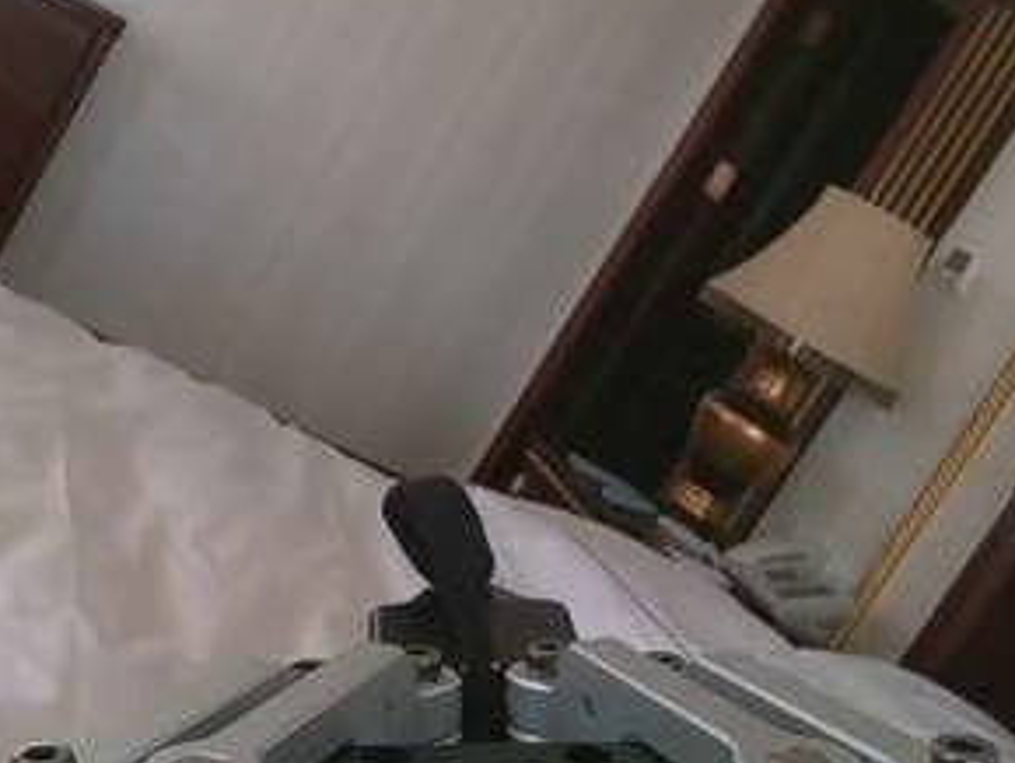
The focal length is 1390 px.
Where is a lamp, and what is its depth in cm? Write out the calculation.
Pixel: (834, 281)
Opposite edges: (688, 446), (918, 232)
Apparent span = √((918 - 688)² + (446 - 232)²) = 314 px
True span ≈ 60.3 cm
Distance from the camera = focal length × true span / apparent span = 1390 × 60.3 / 314 = 266.9 cm
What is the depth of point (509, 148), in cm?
378.5
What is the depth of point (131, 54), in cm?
344.5
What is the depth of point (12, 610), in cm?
89.8
